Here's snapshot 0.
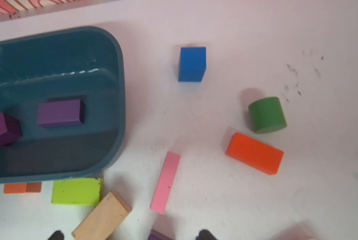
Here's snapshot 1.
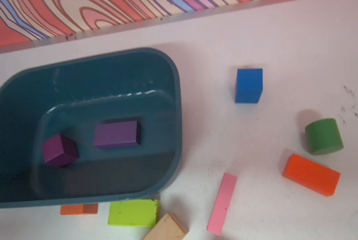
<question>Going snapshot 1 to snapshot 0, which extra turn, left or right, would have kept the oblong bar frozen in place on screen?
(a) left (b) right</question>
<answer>(a) left</answer>
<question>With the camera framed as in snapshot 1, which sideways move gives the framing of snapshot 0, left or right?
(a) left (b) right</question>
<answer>(b) right</answer>
